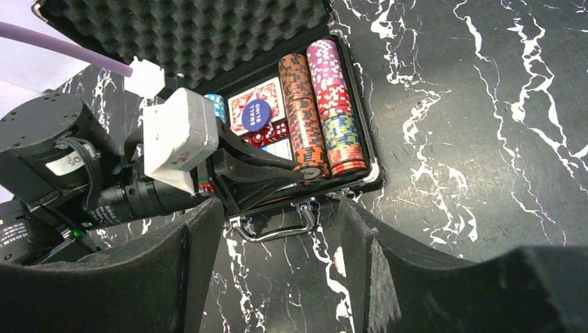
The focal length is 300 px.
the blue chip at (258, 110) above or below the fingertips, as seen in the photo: above
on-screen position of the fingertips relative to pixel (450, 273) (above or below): above
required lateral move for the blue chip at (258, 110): left
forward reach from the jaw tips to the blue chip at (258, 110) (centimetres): 24.8
